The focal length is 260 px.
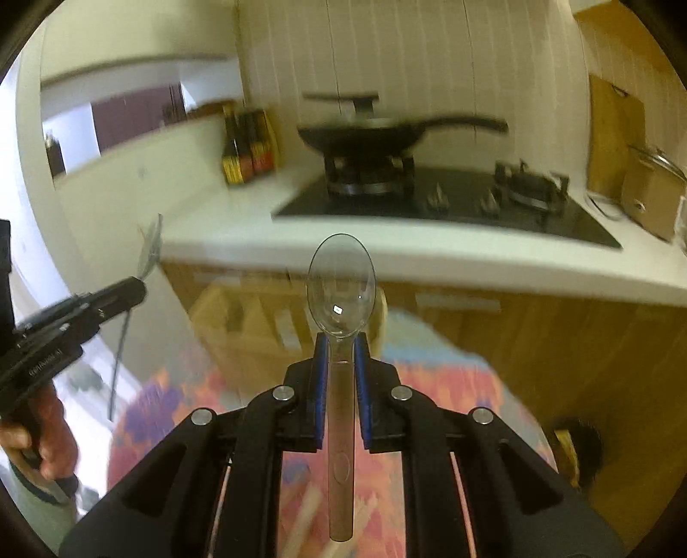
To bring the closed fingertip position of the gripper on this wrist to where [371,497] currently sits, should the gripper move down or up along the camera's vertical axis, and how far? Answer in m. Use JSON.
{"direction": "down", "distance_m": 0.191}

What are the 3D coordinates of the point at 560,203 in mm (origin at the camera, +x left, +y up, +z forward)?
(-518, 181, 446)

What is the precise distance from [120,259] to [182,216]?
22.4cm

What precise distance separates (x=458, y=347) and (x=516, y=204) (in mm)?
329

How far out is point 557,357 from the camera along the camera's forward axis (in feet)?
1.38

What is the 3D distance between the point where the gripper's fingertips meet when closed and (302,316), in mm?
160

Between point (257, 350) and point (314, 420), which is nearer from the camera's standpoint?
point (314, 420)

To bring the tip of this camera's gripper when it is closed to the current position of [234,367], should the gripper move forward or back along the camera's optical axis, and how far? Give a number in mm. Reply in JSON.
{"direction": "forward", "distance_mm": 125}

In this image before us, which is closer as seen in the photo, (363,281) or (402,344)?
(363,281)

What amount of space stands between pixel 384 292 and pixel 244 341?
0.27m

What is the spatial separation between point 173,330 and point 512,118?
1.25 meters

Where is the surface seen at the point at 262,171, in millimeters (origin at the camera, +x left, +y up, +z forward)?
(272, 368, 815)

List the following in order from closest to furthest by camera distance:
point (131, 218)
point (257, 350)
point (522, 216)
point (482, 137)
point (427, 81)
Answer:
1. point (257, 350)
2. point (522, 216)
3. point (131, 218)
4. point (427, 81)
5. point (482, 137)

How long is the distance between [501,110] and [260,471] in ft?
3.22

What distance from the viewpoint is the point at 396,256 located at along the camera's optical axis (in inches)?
14.62

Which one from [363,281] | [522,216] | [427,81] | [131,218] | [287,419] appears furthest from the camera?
[427,81]

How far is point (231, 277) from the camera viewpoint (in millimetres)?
520

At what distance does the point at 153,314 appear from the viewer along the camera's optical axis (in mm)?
570

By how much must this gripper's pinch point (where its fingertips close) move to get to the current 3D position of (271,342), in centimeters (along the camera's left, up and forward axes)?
(5.7, -1.3, 7.0)

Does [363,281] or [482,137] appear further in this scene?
[482,137]

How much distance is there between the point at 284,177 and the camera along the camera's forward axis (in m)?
0.77

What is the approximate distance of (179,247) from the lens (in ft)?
1.64

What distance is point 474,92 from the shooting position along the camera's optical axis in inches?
23.98

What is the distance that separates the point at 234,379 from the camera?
0.932ft

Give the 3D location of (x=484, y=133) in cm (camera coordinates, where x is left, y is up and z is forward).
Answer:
(-47.1, 48.2, 68.2)

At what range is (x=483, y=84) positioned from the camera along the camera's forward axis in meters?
0.58

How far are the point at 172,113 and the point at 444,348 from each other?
1040mm
